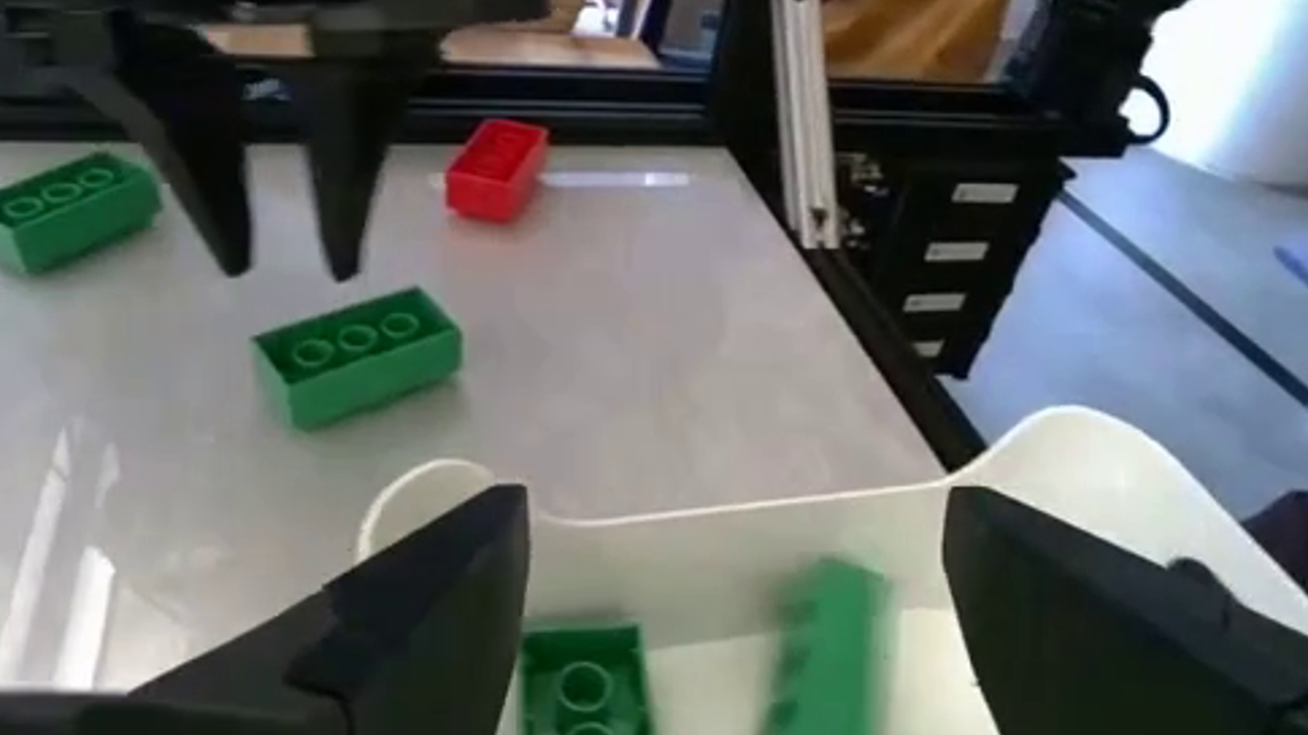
Hey, quick question: would the red block seen at [490, 179] be narrow enough for the gripper if the fingers open to 6.7cm?
Answer:
yes
In terms of width, is the green block seen at [368, 352] smaller than 2cm?
Answer:
no
On screen, is the red block seen at [490, 179] positioned down or up compared with the green block seen at [368, 352]?
Answer:
up
